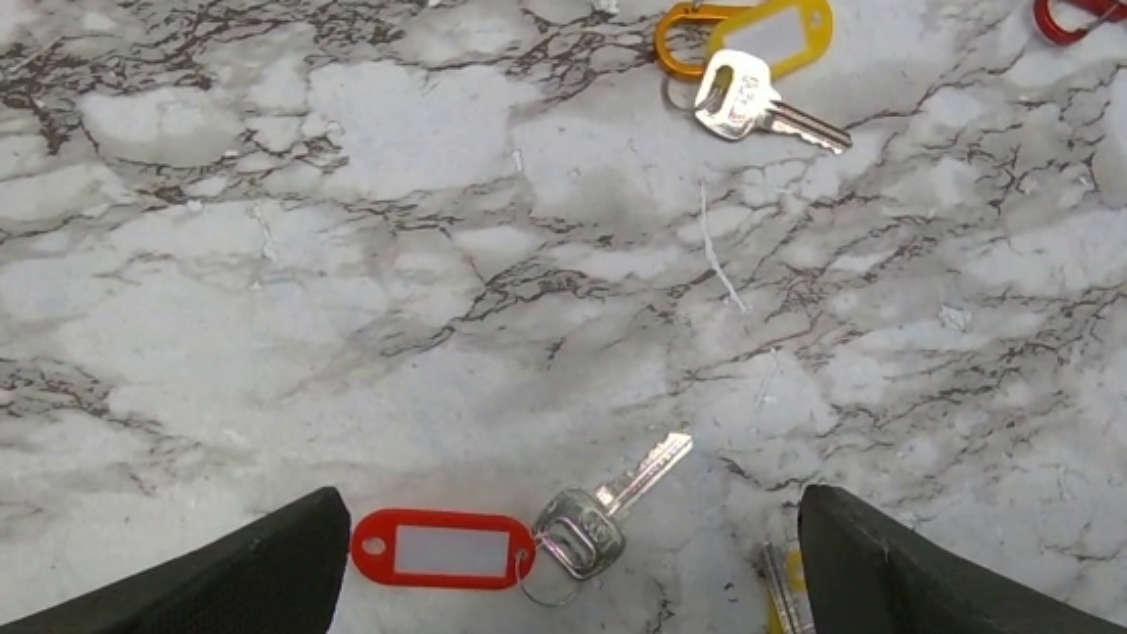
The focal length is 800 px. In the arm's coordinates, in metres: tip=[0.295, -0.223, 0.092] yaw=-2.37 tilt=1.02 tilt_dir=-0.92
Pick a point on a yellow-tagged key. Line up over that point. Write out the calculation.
Yellow-tagged key: at (784, 31)
Going straight down, the gripper lands at: (531, 510)
Error right in the picture ≈ 0.078 m
Error up in the picture ≈ 0.149 m
Picture right, in the arm's axes = (cos(yaw), sin(yaw)) = (cos(-2.37), sin(-2.37)) = (-0.717, -0.697)
Picture up, in the arm's axes = (-sin(yaw), cos(yaw)) = (0.697, -0.717)
Move = error right * picture right + error up * picture up = 0.078 * (-0.717, -0.697) + 0.149 * (0.697, -0.717) = (0.048, -0.161) m
Goal = tip + move = (0.295, -0.223) + (0.048, -0.161) = (0.343, -0.384) m
Length of the move = sqrt(0.048^2 + (-0.161)^2) = 0.168 m
Lined up before moving (within 0.02 m)? 0.168 >= 0.02, so no
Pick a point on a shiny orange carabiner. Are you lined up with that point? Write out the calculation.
Shiny orange carabiner: at (698, 11)
Going straight down, the gripper lands at: (531, 510)
Error right in the picture ≈ 0.050 m
Error up in the picture ≈ 0.152 m
Picture right, in the arm's axes = (cos(yaw), sin(yaw)) = (cos(-2.37), sin(-2.37)) = (-0.717, -0.697)
Picture up, in the arm's axes = (-sin(yaw), cos(yaw)) = (0.697, -0.717)
Move = error right * picture right + error up * picture up = 0.050 * (-0.717, -0.697) + 0.152 * (0.697, -0.717) = (0.070, -0.144) m
Goal = tip + move = (0.295, -0.223) + (0.070, -0.144) = (0.365, -0.367) m
Length of the move = sqrt(0.070^2 + (-0.144)^2) = 0.160 m
Lined up (within 0.02 m)? 0.160 >= 0.02, so no
